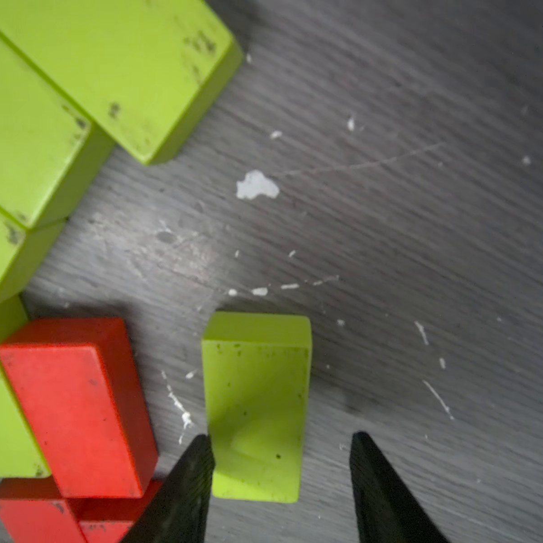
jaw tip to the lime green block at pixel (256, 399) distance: 2.2 centimeters
